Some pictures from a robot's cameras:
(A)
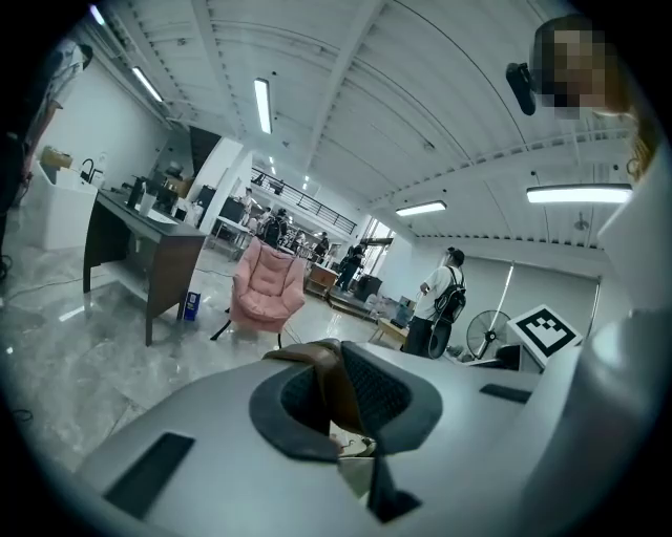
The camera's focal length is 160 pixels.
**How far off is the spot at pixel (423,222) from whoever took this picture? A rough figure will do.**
3.6 m.

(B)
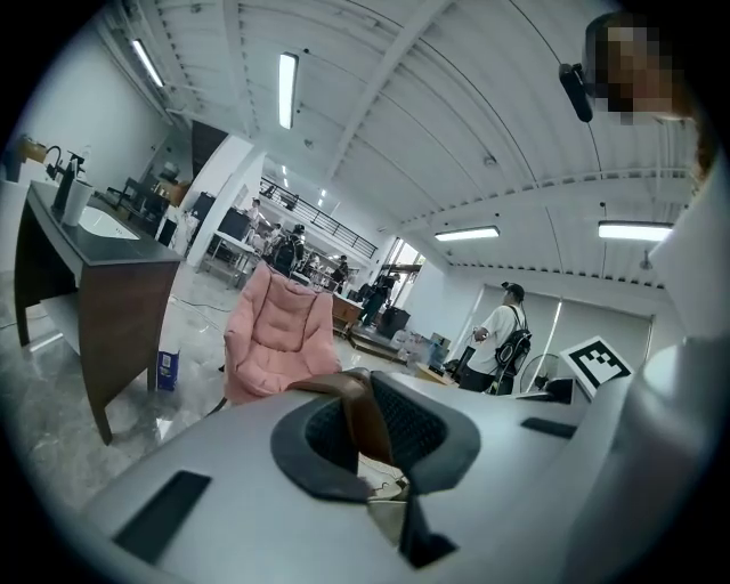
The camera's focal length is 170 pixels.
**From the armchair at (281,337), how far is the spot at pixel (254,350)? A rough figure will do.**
0.2 m.

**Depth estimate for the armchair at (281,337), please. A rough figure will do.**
1.1 m.

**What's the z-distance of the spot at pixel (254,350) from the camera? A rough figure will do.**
0.8 m.

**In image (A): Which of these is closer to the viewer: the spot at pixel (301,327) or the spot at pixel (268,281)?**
The spot at pixel (268,281).

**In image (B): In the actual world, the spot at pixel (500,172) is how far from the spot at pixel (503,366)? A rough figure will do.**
2.0 m.

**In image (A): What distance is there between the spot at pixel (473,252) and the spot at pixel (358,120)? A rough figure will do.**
3.4 m.

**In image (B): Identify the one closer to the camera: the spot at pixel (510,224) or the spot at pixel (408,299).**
The spot at pixel (510,224).

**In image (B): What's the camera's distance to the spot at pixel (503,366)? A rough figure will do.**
1.2 m.

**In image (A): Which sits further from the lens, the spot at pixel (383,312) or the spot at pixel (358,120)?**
The spot at pixel (383,312).

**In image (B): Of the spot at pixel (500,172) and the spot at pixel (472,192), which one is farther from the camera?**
The spot at pixel (472,192).

